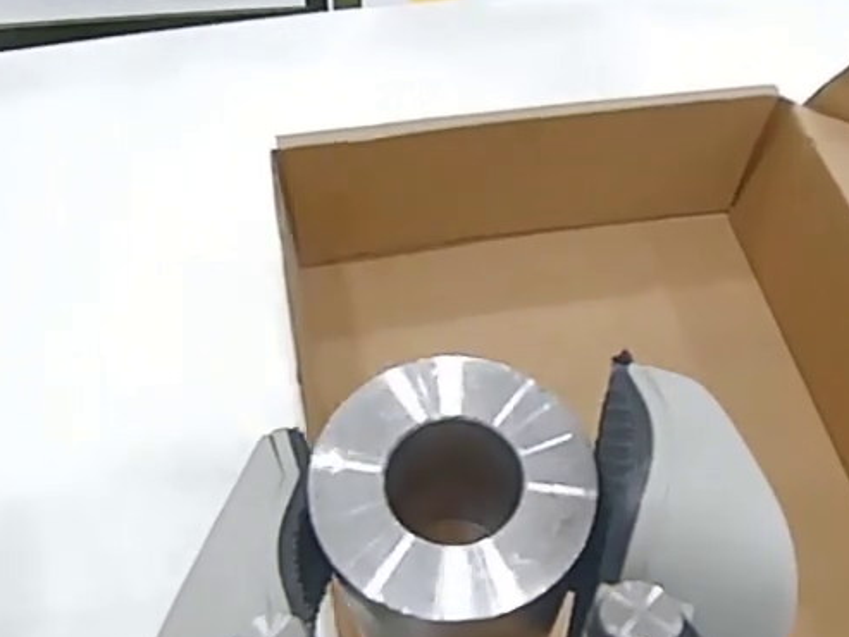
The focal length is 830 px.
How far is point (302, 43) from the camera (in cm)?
43.1
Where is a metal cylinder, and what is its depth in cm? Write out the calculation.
Location: (464, 603)
Opposite edges: (336, 576), (592, 460)
Apparent size = √((592 - 336)² + (576 - 460)²) = 281 px
Real size ≈ 3.7 cm
Distance = focal length × real size / apparent size = 830 × 3.7 / 281 = 10.9 cm
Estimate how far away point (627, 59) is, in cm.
43.7
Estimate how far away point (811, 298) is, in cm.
33.4
